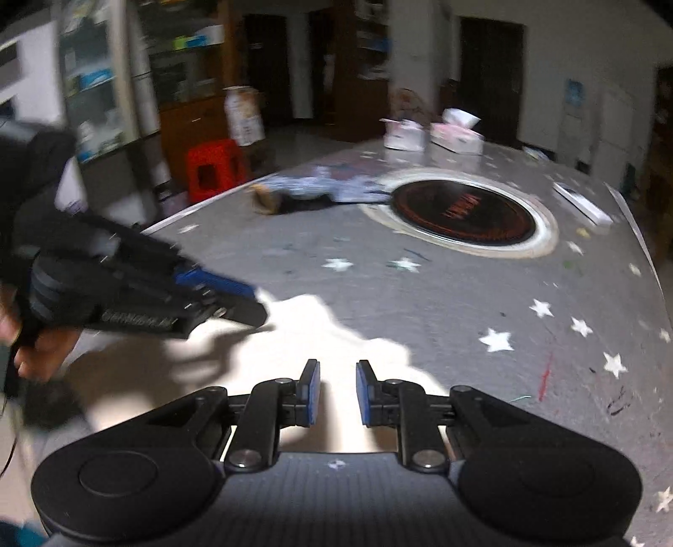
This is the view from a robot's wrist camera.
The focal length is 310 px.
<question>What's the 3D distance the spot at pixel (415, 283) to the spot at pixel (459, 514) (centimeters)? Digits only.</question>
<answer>25</answer>
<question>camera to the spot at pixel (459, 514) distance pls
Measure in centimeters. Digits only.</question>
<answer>4</answer>
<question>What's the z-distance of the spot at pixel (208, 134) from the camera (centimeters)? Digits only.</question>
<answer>187</answer>
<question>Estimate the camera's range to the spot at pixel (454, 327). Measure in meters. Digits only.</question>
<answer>0.24</answer>
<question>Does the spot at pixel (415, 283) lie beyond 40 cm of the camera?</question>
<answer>no</answer>
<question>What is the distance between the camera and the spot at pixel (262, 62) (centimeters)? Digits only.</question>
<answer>350</answer>
